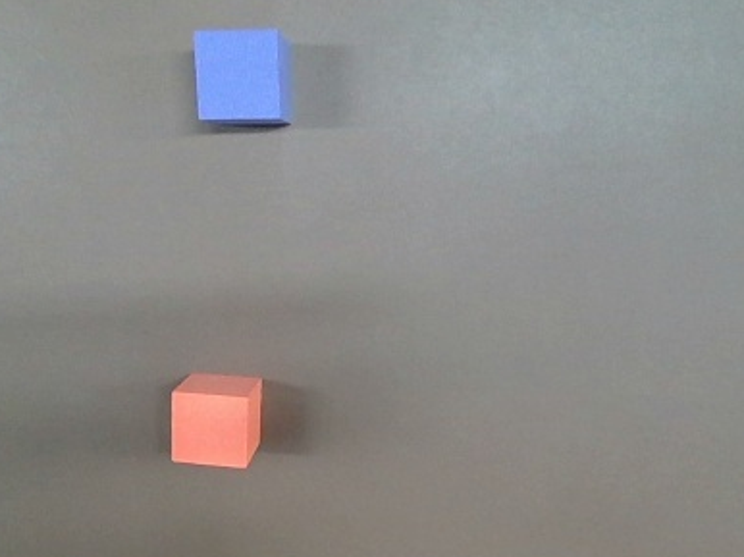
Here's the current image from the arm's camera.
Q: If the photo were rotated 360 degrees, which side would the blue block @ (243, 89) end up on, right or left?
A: Left.
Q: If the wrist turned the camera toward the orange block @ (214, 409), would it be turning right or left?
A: Left.
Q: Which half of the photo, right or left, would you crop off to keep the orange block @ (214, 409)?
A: Right.
